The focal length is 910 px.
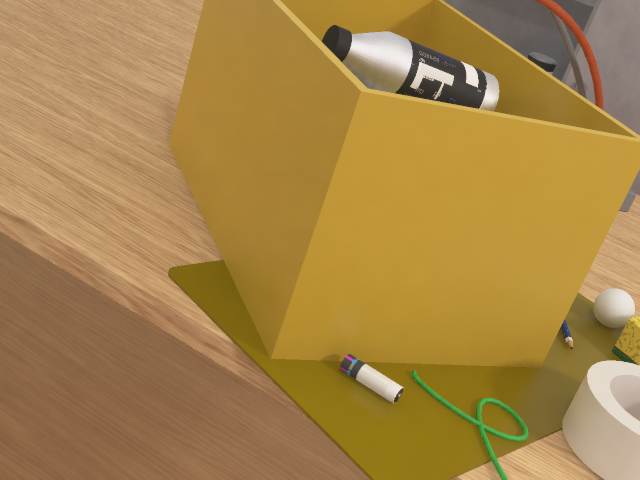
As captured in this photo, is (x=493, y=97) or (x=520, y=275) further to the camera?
(x=493, y=97)

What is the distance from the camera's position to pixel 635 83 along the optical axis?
2.060 meters

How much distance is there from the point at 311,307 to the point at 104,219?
23.6cm

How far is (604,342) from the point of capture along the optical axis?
2.916 ft

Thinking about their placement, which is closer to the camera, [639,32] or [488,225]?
[488,225]

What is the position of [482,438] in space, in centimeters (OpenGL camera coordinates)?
(12.2, -14.9, -68.1)

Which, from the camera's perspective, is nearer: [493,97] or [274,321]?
[274,321]

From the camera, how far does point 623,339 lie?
864 mm

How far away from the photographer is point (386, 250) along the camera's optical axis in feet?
2.218

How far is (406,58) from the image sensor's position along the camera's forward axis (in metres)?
0.779

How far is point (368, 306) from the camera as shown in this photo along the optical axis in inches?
27.51

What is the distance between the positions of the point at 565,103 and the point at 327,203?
0.279 metres

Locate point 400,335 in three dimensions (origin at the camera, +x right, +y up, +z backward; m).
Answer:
(0.064, -0.076, -0.727)

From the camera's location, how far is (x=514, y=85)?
861 mm

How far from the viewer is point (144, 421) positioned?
170.3cm

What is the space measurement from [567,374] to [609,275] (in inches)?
10.92

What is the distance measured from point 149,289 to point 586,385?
35.3cm
